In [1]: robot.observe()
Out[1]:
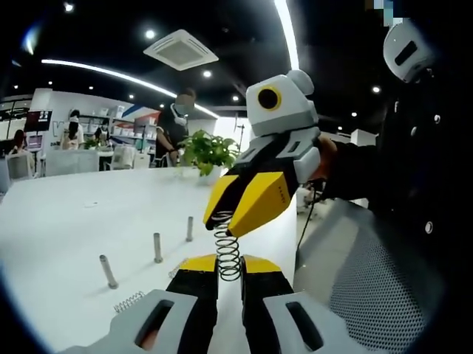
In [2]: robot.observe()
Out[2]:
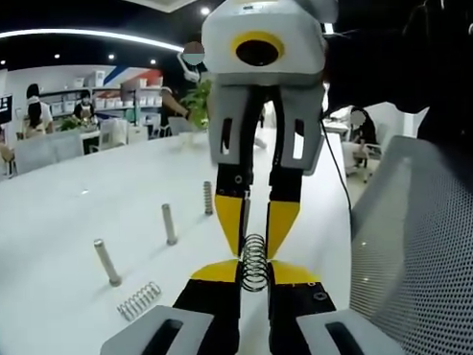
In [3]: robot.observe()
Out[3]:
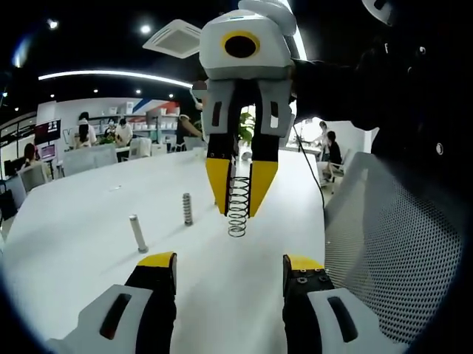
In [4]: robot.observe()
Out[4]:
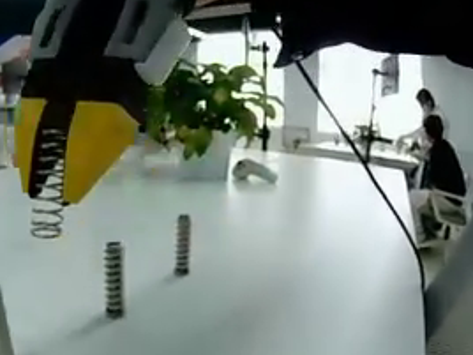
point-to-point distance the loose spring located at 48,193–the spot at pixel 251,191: 70.6 cm
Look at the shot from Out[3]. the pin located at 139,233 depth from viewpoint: 17.4 cm
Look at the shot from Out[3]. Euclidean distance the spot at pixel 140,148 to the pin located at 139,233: 291.8 cm
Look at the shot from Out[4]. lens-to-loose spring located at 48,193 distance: 15.7 cm
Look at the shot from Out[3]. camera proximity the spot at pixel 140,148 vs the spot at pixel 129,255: the spot at pixel 129,255
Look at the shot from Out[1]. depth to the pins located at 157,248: 22.5 cm
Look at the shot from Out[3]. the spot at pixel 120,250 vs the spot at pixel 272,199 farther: the spot at pixel 272,199
